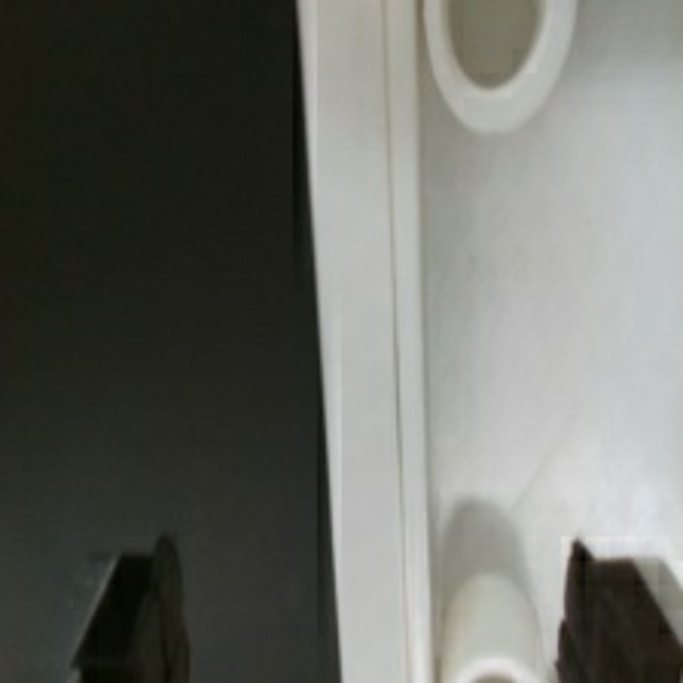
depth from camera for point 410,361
That's 12.8 cm.
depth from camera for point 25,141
That's 17.0 cm.
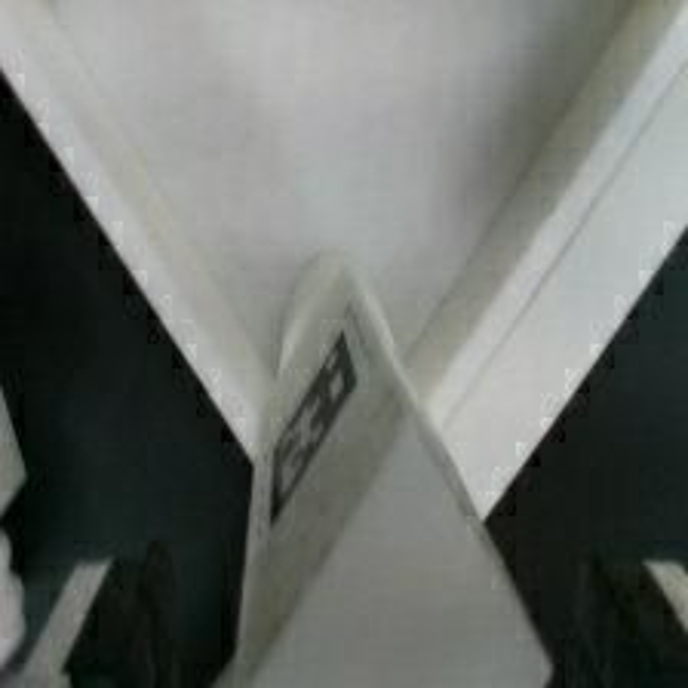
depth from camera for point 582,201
That's 12.9 cm.
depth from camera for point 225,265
That's 15.2 cm.
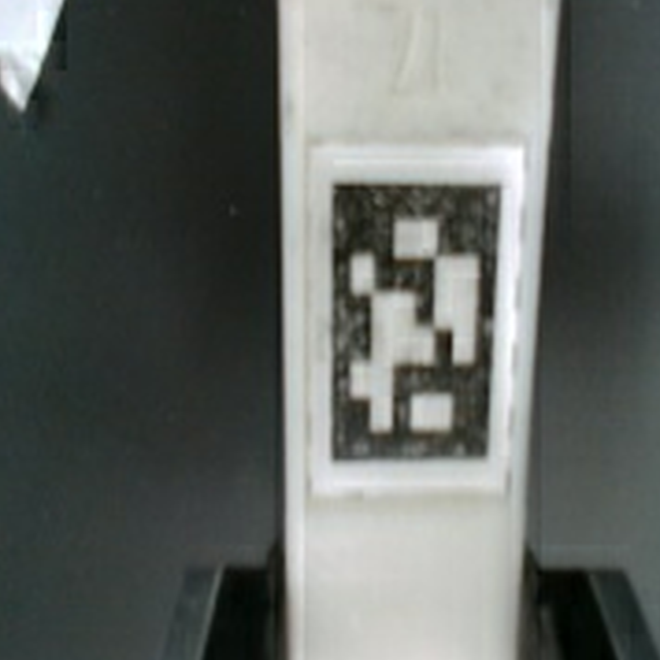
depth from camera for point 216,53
That's 9.3 cm.
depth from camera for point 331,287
That's 6.3 cm.
